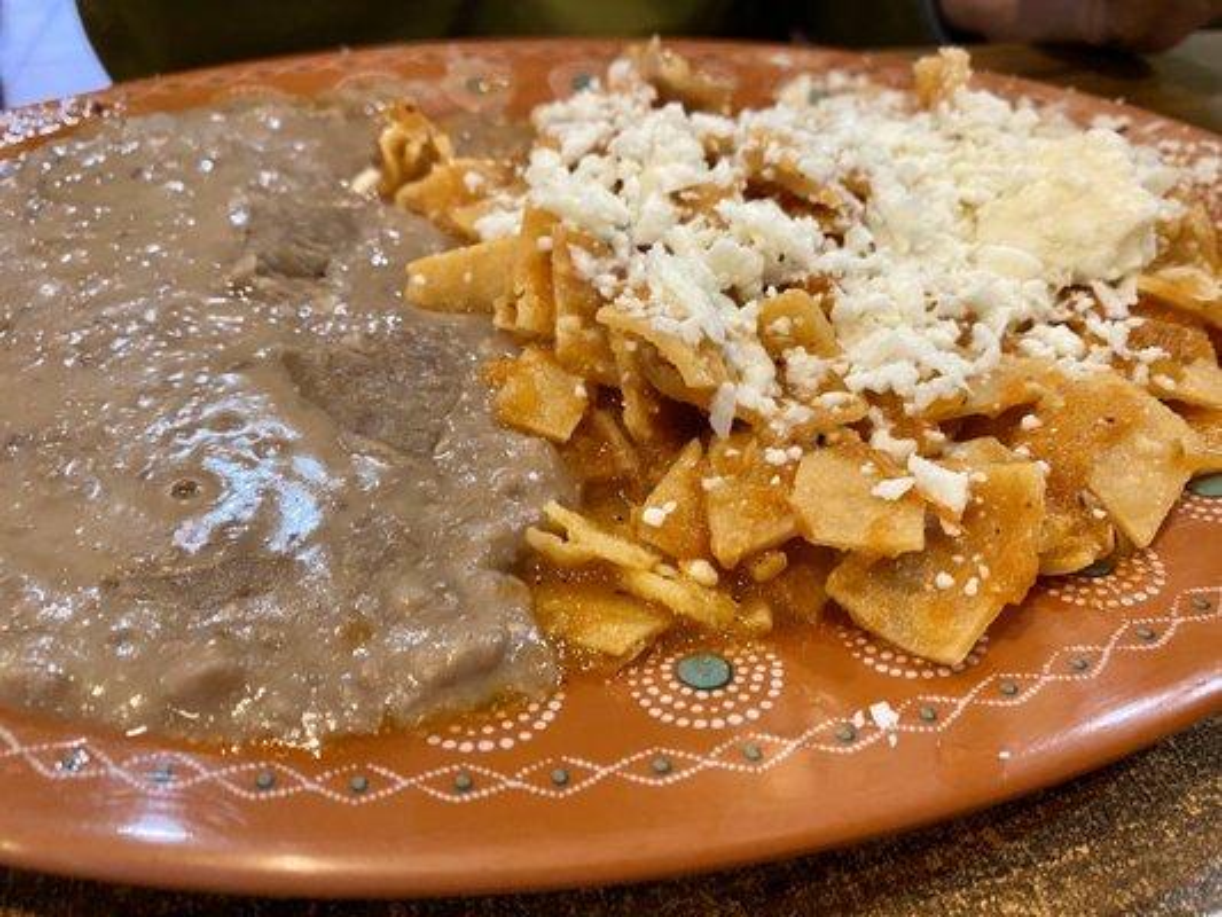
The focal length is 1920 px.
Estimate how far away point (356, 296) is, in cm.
39.1
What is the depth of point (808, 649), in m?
0.33
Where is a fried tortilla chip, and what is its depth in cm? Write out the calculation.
Position in the image: (952, 571)
Opposite edges: (870, 631), (1042, 503)
Size in the image = sqrt((1042 - 870)^2 + (631 - 503)^2) = 214 px
Physical size ≈ 3.7 cm
Distance = focal length * physical size / size in the image = 1920 * 3.7 / 214 = 33.2 cm
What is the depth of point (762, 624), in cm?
33.4
